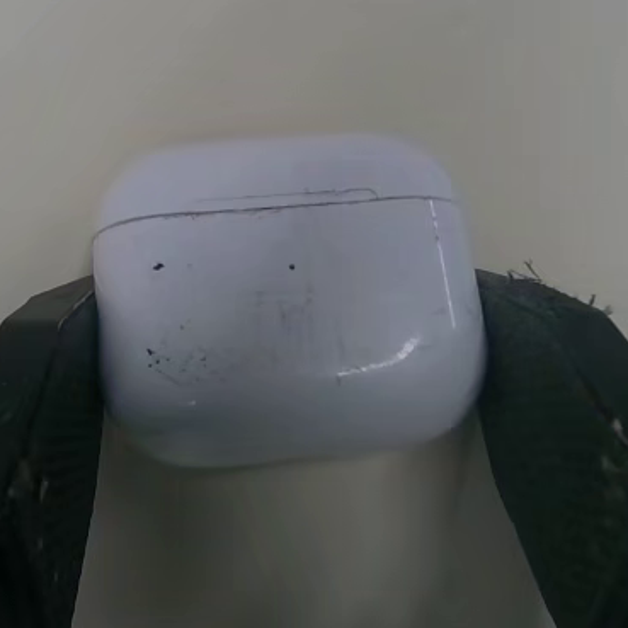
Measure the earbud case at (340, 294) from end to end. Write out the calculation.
Physical size ≈ 4.8 cm
Edge pixels: (99, 316), (476, 282)
Size in pixels = sqrt((476 - 99)^2 + (316 - 282)^2) = 379 px
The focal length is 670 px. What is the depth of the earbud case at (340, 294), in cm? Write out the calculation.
Distance from the camera = focal length * physical size / size in pixels = 670 * 4.8 / 379 = 8.5 cm
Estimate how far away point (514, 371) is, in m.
0.080
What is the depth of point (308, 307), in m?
0.080
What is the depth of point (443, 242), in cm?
8.5
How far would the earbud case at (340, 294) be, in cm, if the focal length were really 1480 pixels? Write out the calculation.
Distance from the camera = focal length * physical size / size in pixels = 1480 * 4.8 / 379 = 18.7 cm
